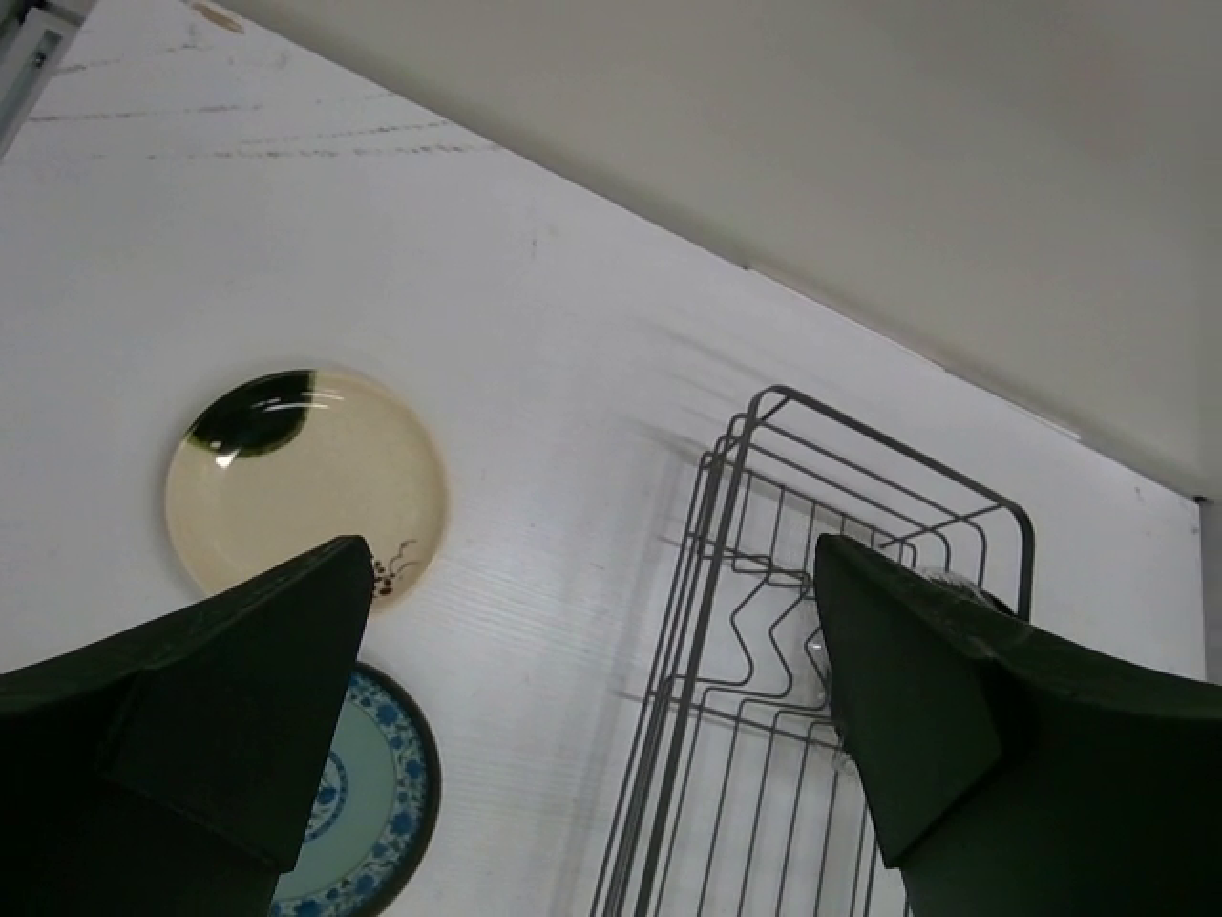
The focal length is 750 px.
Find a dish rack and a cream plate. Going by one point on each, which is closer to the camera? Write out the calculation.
Dish rack: at (739, 807), depth ≈ 51.0 cm
Cream plate: at (308, 457), depth ≈ 43.4 cm
Comparison: 43.4 < 51.0
Closer: cream plate
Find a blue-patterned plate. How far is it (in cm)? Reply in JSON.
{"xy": [379, 791], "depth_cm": 41.3}
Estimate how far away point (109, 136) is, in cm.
42.8
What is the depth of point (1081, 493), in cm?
74.5
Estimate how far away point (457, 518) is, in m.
0.469
